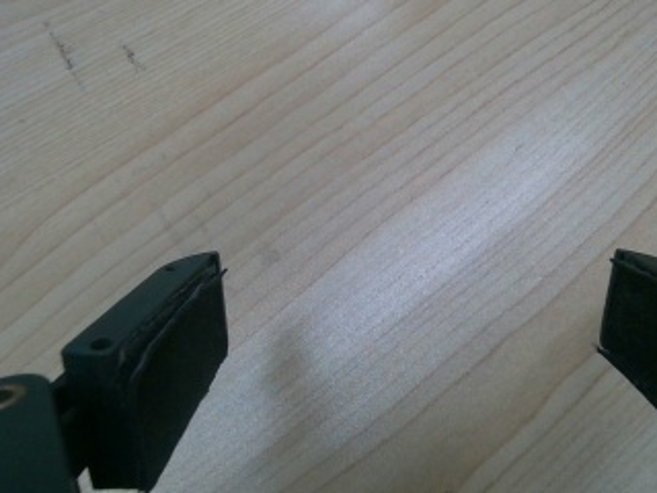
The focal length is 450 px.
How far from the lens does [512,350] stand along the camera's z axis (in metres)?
0.120

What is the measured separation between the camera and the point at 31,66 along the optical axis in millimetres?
181

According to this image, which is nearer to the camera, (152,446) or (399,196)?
(152,446)

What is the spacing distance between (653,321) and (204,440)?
111 millimetres

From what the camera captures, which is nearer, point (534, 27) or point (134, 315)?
point (134, 315)

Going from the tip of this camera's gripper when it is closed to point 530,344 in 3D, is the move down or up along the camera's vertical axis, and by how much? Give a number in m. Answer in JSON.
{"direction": "down", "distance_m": 0.020}

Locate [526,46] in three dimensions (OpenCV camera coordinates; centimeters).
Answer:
(7.1, -7.2, 15.4)

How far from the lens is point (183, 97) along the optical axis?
0.544 ft

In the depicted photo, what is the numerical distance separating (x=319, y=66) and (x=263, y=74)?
2.0 centimetres

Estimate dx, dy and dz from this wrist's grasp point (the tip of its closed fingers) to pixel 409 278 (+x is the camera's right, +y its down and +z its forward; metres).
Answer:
(0.005, 0.002, 0.019)

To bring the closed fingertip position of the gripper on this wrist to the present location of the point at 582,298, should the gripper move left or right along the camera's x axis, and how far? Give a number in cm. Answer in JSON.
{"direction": "right", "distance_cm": 5.3}

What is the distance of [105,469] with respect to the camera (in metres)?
0.069

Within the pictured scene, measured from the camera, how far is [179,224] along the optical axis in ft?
0.485

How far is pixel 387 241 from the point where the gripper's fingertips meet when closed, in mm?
25

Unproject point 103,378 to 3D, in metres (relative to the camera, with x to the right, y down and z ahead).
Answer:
(-0.031, 0.018, 0.063)

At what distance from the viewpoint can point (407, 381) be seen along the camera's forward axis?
121 millimetres

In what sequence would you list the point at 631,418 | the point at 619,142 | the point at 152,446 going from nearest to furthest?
the point at 152,446, the point at 631,418, the point at 619,142

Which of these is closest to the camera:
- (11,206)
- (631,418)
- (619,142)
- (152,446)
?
(152,446)

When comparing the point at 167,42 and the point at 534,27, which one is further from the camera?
the point at 167,42

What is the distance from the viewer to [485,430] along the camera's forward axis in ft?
0.374

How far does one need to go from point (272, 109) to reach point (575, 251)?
110mm

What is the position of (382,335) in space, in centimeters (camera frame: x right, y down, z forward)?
(1.6, 2.5, 12.6)

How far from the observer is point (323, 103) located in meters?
0.157

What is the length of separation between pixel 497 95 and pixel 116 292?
14.0 centimetres

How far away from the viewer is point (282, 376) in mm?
127

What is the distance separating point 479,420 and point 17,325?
139 millimetres

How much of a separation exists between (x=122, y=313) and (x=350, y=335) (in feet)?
0.225
